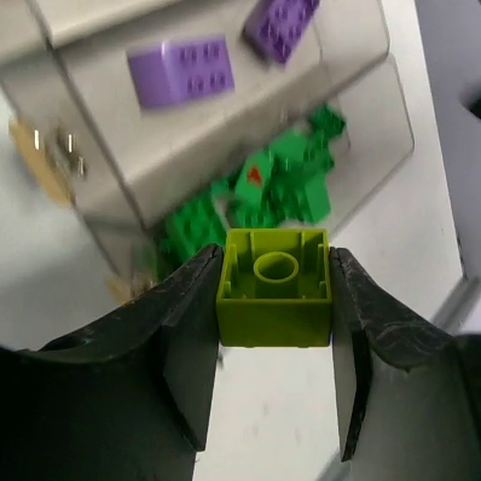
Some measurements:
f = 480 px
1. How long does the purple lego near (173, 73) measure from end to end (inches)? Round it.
2 inches
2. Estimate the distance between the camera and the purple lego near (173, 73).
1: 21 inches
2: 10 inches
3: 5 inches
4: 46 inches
2
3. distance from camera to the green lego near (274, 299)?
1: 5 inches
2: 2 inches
1
